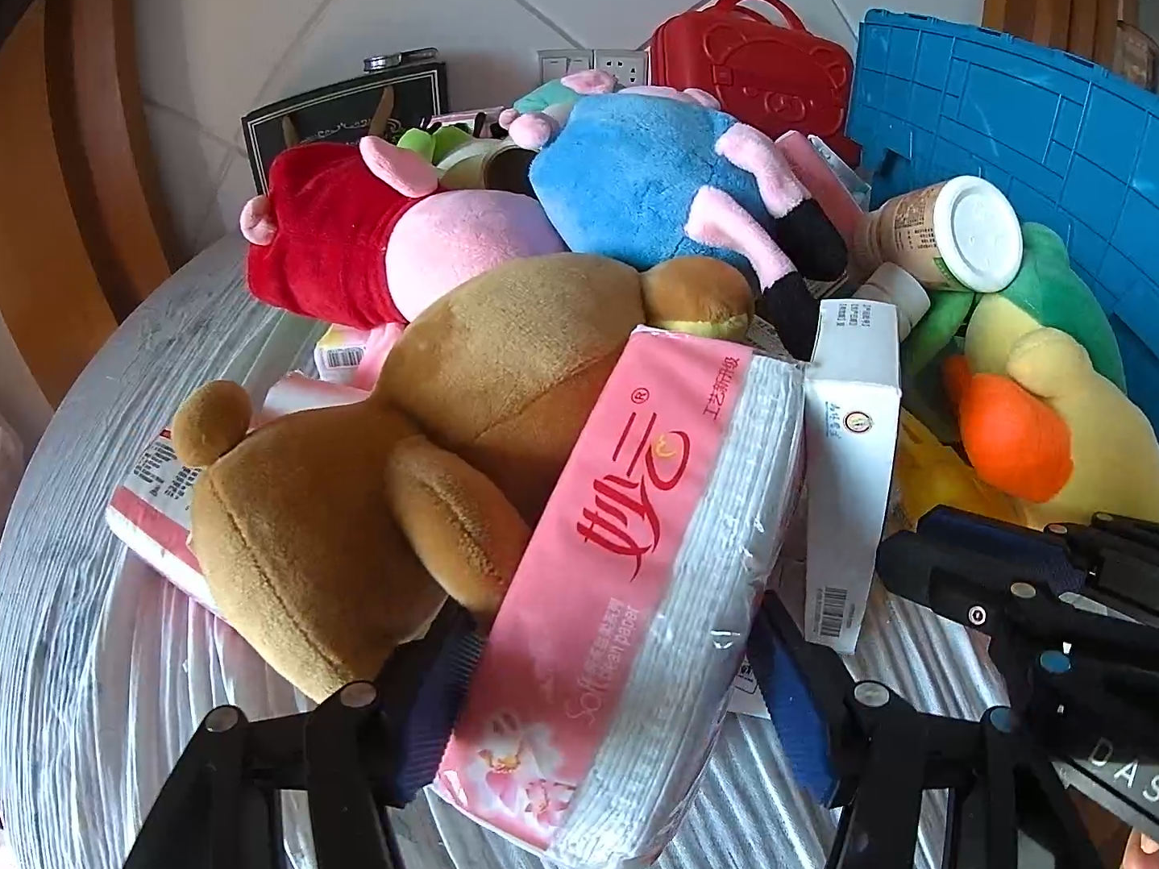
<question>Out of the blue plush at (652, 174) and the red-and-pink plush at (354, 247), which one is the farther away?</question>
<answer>The red-and-pink plush.</answer>
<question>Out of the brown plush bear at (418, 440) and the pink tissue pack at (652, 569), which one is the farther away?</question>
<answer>The brown plush bear.</answer>
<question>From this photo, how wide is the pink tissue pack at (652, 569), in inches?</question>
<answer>Roughly 1.8 in.</answer>
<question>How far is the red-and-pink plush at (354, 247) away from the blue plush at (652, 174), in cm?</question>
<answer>Roughly 13.1 cm.</answer>
